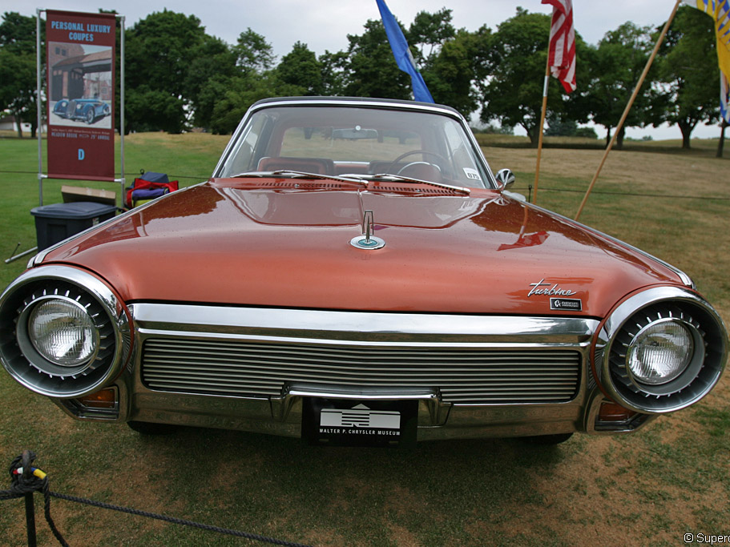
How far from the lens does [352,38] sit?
51812 mm

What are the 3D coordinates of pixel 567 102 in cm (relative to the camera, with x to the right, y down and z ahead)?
(1632, -1380, 4361)

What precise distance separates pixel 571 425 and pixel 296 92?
43.0 meters

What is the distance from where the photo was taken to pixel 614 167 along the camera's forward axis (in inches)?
884

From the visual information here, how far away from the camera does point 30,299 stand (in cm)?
159

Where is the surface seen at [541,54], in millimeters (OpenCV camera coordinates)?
(13151, -16319, 40416)

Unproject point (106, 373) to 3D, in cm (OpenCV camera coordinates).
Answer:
(-76, 29, 159)

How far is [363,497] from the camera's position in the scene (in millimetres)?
2102

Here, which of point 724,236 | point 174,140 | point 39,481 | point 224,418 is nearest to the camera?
point 39,481

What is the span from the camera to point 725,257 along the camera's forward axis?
7.26 m

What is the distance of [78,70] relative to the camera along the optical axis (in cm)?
618

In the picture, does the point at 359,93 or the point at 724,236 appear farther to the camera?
the point at 359,93

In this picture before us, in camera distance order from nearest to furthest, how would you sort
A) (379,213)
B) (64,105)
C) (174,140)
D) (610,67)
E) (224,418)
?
(224,418), (379,213), (64,105), (174,140), (610,67)

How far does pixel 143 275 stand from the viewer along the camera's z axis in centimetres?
159

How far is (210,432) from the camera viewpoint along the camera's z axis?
249cm

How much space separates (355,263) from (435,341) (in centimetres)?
33

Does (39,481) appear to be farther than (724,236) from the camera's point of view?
No

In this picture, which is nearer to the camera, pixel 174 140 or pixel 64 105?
pixel 64 105

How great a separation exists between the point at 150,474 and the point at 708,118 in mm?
48745

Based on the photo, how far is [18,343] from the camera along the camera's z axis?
160 centimetres

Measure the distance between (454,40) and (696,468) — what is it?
4848 cm

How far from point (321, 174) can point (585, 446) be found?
6.07ft

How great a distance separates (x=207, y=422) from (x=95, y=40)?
5985 millimetres
